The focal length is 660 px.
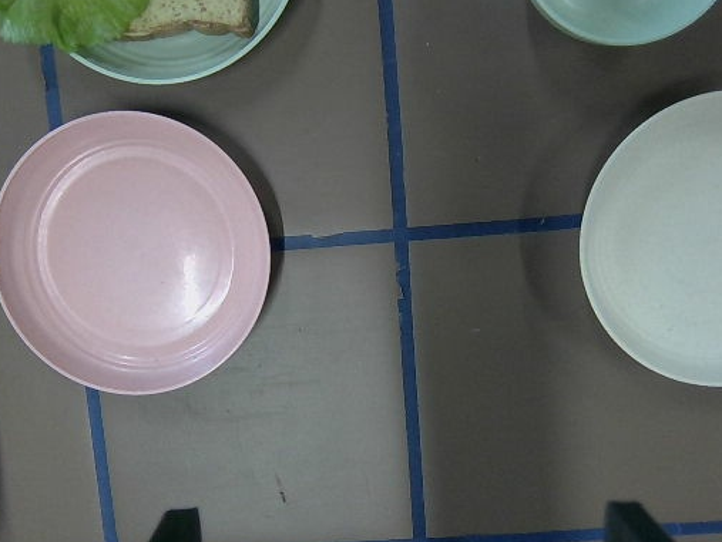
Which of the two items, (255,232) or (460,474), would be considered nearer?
(255,232)

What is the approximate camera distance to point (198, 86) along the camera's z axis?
47.2cm

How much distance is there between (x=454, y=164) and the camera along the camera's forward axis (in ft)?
1.56

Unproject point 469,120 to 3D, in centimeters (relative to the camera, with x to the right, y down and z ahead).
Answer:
(7.6, -10.7, 47.1)

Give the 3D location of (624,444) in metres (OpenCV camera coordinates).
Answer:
(0.197, 0.130, 0.496)

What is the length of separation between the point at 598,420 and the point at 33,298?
1.398 ft

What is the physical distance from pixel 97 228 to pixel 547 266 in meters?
0.33

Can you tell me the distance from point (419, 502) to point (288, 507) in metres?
0.10

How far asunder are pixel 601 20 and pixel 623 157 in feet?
0.30

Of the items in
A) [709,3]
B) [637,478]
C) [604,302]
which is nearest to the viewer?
[709,3]

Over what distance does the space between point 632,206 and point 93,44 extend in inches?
15.21

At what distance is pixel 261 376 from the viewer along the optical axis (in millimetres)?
496

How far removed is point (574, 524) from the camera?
50.4 cm

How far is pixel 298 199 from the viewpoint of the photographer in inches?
18.91

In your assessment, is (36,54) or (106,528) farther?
(106,528)

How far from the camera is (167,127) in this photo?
456 mm

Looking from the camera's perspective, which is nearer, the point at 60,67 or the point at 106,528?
the point at 60,67

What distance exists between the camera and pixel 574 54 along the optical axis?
0.47 meters

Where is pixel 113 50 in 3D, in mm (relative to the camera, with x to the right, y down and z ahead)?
(-172, -153, 457)

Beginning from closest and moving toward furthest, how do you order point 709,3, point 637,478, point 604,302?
point 709,3 < point 604,302 < point 637,478

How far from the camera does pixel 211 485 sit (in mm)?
506

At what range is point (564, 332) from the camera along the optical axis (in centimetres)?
48.7

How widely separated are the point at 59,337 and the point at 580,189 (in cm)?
39.3
